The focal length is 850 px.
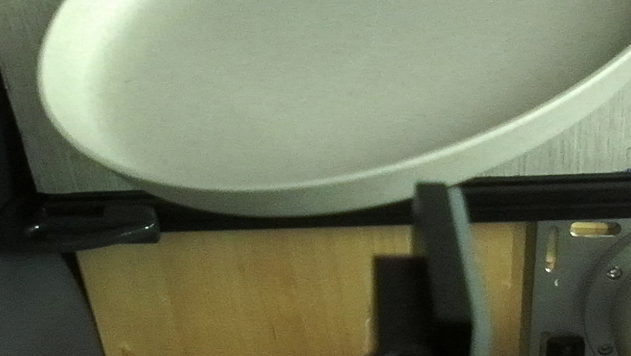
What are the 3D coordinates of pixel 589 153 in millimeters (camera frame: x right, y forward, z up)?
(157, 481, 14)

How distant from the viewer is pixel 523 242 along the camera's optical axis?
50.8 centimetres

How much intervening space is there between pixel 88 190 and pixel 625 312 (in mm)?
334

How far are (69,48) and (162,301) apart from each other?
0.868 ft

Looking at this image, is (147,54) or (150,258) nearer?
(147,54)

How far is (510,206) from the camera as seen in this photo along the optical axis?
48.8 cm

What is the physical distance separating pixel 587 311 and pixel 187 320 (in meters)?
0.26

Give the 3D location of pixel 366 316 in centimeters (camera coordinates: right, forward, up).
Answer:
(3.3, 55.0, -9.0)

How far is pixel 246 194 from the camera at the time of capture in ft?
0.79

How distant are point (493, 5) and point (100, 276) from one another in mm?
350

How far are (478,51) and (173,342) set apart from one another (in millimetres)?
361

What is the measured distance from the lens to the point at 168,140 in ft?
0.99

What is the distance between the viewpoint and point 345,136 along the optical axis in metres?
0.28

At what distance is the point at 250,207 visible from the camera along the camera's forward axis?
248mm

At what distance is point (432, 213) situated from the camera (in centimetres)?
13.0

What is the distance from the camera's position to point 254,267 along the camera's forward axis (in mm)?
547

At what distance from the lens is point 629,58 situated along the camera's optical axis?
0.772ft

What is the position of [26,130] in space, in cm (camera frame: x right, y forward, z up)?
(-17.7, 53.3, 2.9)

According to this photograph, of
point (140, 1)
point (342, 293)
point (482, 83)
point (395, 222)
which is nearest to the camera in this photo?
point (482, 83)

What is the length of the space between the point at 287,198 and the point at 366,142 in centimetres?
4.8

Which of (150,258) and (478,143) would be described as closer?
(478,143)

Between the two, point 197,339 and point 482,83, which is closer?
point 482,83

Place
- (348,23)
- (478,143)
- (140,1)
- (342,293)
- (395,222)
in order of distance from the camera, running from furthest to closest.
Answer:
(342,293) → (395,222) → (140,1) → (348,23) → (478,143)
